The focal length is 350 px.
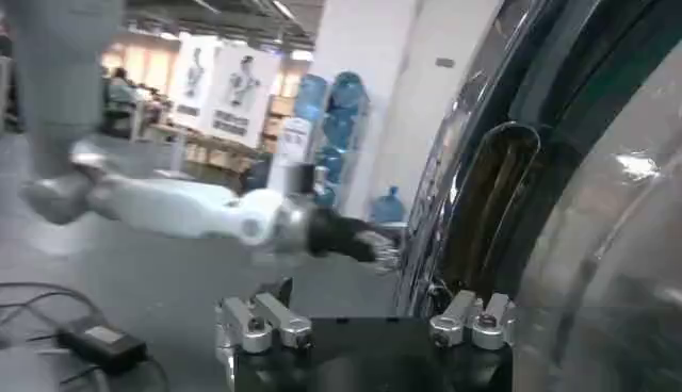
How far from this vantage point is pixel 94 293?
105.9 cm

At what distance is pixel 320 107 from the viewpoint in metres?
2.40

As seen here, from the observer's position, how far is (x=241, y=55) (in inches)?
108.43

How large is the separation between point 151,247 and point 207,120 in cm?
165.0

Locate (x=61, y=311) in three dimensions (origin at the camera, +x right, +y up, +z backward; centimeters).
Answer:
(-75.6, -28.9, -92.9)

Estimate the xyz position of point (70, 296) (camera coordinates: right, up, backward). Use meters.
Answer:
(-0.790, -0.269, -1.004)

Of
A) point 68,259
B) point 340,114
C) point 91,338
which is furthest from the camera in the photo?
point 340,114

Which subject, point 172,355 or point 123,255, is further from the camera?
point 123,255

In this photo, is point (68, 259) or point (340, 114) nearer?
point (68, 259)

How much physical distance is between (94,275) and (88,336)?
0.42 metres

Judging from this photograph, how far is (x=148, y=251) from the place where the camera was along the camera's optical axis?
1460mm

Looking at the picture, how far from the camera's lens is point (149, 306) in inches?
42.49

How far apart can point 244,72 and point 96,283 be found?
6.832 feet

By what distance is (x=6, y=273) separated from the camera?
1.03 metres

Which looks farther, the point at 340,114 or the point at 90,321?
the point at 340,114

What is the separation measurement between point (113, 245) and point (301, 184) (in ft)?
4.35

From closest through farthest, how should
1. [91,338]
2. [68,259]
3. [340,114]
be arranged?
[91,338], [68,259], [340,114]

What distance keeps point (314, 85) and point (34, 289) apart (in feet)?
6.16

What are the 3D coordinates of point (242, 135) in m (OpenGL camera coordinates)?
(-0.819, 0.534, -2.809)

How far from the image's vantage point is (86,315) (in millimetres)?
945

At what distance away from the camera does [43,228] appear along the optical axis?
1.39 meters

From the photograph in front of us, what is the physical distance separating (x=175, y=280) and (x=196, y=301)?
16.6 centimetres

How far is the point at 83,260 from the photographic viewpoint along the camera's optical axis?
1.24m
